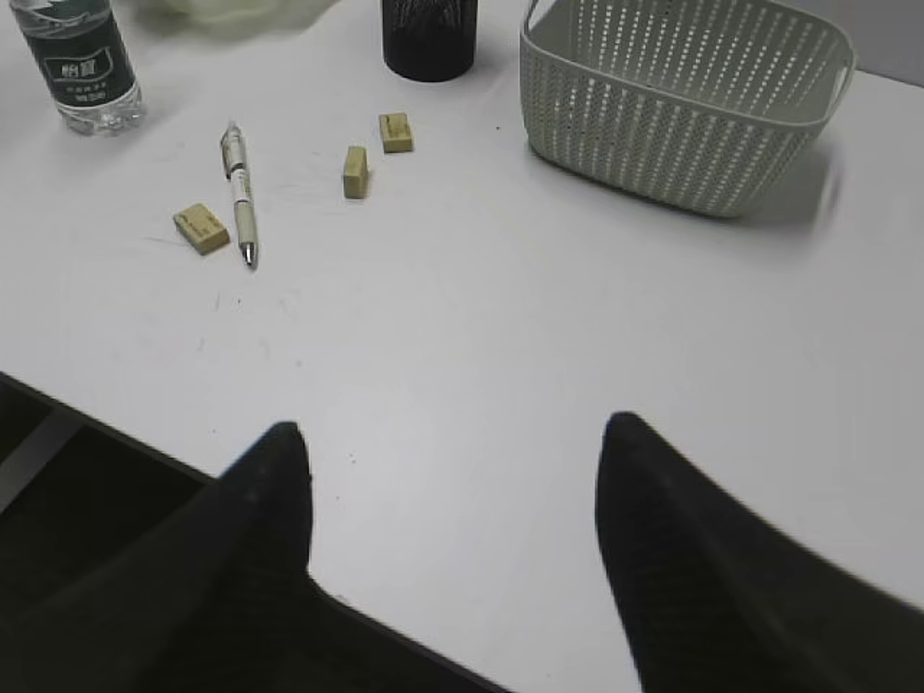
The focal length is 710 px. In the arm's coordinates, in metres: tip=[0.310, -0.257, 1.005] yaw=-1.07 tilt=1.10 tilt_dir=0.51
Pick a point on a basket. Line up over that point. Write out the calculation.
Basket: at (685, 104)
Spot straight below the gripper: below the image
Gap right in the image ~ 0.139 m
Gap up in the image ~ 0.307 m
Image right, in the arm's axes = (cos(yaw), sin(yaw)) = (cos(-1.07), sin(-1.07)) = (0.480, -0.877)
Image up, in the arm's axes = (-sin(yaw), cos(yaw)) = (0.877, 0.480)
Move = gap right * image right + gap up * image up = 0.139 * (0.480, -0.877) + 0.307 * (0.877, 0.480) = (0.336, 0.025) m
Goal = tip + move = (0.310, -0.257) + (0.336, 0.025) = (0.646, -0.232) m
Length of the move = sqrt(0.336**2 + 0.025**2) = 0.337 m
Lined up before the move (within 0.02 m)? 0.337 >= 0.02, so no
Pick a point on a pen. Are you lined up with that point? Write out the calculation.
Pen: at (233, 143)
Spot straight below the gripper: below the image
Gap right in the image ~ -0.156 m
Gap up in the image ~ 0.365 m
Image right, in the arm's axes = (cos(yaw), sin(yaw)) = (cos(-1.07), sin(-1.07)) = (0.480, -0.877)
Image up, in the arm's axes = (-sin(yaw), cos(yaw)) = (0.877, 0.480)
Move = gap right * image right + gap up * image up = -0.156 * (0.480, -0.877) + 0.365 * (0.877, 0.480) = (0.245, 0.312) m
Goal = tip + move = (0.310, -0.257) + (0.245, 0.312) = (0.555, 0.055) m
Length of the move = sqrt(0.245**2 + 0.312**2) = 0.397 m
Lined up (within 0.02 m)? 0.397 >= 0.02, so no
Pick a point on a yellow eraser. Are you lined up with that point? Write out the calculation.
Yellow eraser: at (199, 227)
Spot straight below the gripper: below the image
Gap right in the image ~ -0.160 m
Gap up in the image ~ 0.274 m
Image right, in the arm's axes = (cos(yaw), sin(yaw)) = (cos(-1.07), sin(-1.07)) = (0.480, -0.877)
Image up, in the arm's axes = (-sin(yaw), cos(yaw)) = (0.877, 0.480)
Move = gap right * image right + gap up * image up = -0.160 * (0.480, -0.877) + 0.274 * (0.877, 0.480) = (0.163, 0.272) m
Goal = tip + move = (0.310, -0.257) + (0.163, 0.272) = (0.473, 0.015) m
Length of the move = sqrt(0.163**2 + 0.272**2) = 0.317 m
Lined up (within 0.02 m)? 0.317 >= 0.02, so no
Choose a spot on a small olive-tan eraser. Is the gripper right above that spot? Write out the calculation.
Small olive-tan eraser: at (357, 165)
Spot straight below the gripper: below the image
Gap right in the image ~ -0.063 m
Gap up in the image ~ 0.328 m
Image right, in the arm's axes = (cos(yaw), sin(yaw)) = (cos(-1.07), sin(-1.07)) = (0.480, -0.877)
Image up, in the arm's axes = (-sin(yaw), cos(yaw)) = (0.877, 0.480)
Move = gap right * image right + gap up * image up = -0.063 * (0.480, -0.877) + 0.328 * (0.877, 0.480) = (0.257, 0.213) m
Goal = tip + move = (0.310, -0.257) + (0.257, 0.213) = (0.567, -0.044) m
Length of the move = sqrt(0.257**2 + 0.213**2) = 0.334 m
Lined up (within 0.02 m)? 0.334 >= 0.02, so no
